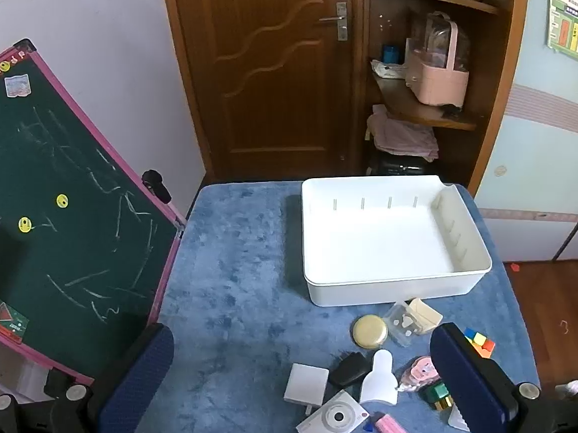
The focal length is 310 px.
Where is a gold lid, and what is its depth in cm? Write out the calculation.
Location: (369, 330)
Edge pixels: (350, 332), (388, 332)
Size in the image = 388 - 350 = 38 px
Physical size ≈ 5.7 cm
Distance from the camera = focal length · physical size / size in the image = 310 · 5.7 / 38 = 46.5 cm
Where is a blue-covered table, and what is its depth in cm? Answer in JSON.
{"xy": [238, 282], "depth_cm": 53.6}
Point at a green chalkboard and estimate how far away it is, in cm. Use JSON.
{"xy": [42, 214], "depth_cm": 42.0}
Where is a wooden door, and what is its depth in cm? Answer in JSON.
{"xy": [269, 37], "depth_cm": 116.8}
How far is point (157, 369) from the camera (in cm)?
9.3
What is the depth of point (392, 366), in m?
0.419
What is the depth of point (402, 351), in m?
0.434
